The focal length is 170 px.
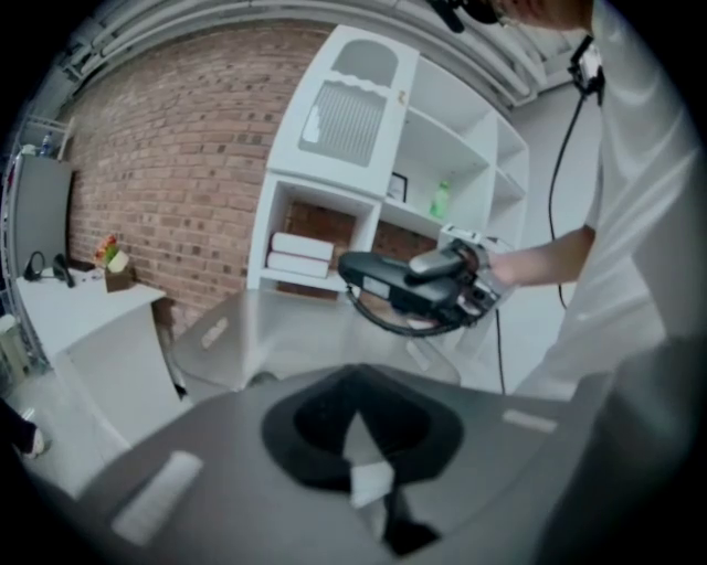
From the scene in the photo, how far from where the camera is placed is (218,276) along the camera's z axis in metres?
0.64

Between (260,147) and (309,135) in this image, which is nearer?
(309,135)

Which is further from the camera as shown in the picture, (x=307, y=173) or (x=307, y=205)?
(x=307, y=205)

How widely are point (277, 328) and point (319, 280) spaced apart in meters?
0.17

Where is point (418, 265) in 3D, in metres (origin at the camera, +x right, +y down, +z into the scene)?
(0.074, -0.022, 0.190)

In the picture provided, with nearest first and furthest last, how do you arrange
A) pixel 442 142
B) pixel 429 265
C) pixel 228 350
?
1. pixel 429 265
2. pixel 228 350
3. pixel 442 142

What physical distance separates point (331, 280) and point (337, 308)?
12.2 cm

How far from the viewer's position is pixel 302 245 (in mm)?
435

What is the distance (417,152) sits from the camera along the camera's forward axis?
56.1cm

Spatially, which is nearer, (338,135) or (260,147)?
(338,135)

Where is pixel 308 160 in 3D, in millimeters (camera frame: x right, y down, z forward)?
(-111, -291, 332)

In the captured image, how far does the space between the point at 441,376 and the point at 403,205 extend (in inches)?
16.33

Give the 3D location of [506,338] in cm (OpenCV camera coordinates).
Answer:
(68.9, 25.1, 58.8)

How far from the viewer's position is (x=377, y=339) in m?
0.40

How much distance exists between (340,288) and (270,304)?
0.19 metres

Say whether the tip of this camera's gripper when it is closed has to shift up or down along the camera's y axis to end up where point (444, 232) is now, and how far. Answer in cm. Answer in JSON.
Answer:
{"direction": "up", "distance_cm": 13.8}

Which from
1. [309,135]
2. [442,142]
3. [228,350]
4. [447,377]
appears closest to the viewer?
[447,377]

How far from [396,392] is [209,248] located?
0.89 m

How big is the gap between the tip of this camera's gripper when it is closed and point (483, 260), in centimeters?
21.2

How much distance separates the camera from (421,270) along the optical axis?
0.19 m

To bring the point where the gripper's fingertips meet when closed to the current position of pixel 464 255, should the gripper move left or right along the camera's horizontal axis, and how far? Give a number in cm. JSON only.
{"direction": "right", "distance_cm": 14.6}

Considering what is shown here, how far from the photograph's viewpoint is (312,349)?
38.8 cm

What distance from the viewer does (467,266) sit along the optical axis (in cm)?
21.1

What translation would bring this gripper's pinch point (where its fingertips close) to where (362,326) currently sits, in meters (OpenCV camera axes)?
(0.009, 0.049, 0.281)

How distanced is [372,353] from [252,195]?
75.4cm

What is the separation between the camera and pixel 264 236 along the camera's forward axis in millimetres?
373

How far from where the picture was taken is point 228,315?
0.805 ft
